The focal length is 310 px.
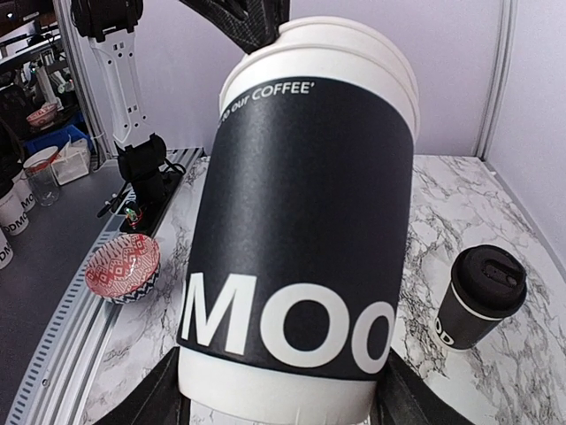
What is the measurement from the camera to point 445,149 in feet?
2.305

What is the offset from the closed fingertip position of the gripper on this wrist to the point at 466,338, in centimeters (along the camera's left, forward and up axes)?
(-20.6, 17.3, -8.7)

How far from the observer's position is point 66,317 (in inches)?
14.60

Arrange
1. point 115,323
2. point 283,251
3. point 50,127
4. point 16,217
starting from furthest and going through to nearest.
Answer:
point 50,127 → point 16,217 → point 115,323 → point 283,251

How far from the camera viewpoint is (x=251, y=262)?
66mm

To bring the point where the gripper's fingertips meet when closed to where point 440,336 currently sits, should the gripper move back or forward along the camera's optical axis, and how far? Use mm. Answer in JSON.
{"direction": "forward", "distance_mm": 208}

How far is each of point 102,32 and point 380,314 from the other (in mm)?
448

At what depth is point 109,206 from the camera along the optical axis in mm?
554

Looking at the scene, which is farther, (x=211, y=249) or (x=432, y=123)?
(x=432, y=123)

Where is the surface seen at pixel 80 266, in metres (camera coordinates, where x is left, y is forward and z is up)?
(0.344, 0.454, -0.097)

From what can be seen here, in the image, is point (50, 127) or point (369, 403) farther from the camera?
point (50, 127)

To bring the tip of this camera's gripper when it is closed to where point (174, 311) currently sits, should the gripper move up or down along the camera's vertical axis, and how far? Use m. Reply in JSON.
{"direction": "down", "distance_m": 0.084}

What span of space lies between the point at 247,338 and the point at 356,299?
2.5 centimetres

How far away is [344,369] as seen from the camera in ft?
0.199

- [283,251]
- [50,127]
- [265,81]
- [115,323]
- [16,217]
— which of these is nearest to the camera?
[283,251]

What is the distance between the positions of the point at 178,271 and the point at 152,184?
7.58 inches

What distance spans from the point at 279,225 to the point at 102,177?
0.767 metres

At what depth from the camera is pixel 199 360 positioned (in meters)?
0.064

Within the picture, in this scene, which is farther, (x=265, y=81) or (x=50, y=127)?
(x=50, y=127)

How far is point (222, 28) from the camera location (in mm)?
110

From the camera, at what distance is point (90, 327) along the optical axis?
362 millimetres

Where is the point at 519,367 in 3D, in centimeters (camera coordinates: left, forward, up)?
(-30.2, 25.8, -19.4)

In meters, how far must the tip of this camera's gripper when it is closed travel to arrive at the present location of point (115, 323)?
0.366

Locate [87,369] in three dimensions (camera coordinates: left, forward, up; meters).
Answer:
(0.247, 0.309, -0.208)

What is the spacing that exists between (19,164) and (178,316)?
2.018 ft

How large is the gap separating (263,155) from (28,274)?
609 millimetres

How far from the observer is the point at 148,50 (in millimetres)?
601
